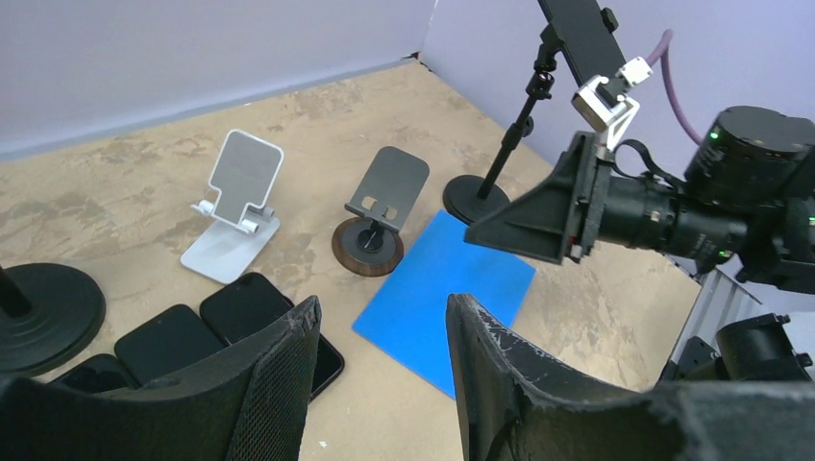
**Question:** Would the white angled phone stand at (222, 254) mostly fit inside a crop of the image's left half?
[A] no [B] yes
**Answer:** [B]

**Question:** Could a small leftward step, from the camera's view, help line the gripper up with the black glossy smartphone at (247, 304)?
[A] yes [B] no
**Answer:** [A]

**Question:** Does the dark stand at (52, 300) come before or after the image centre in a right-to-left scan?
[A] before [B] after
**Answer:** [B]

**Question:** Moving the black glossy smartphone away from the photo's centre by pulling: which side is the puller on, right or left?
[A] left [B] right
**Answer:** [A]

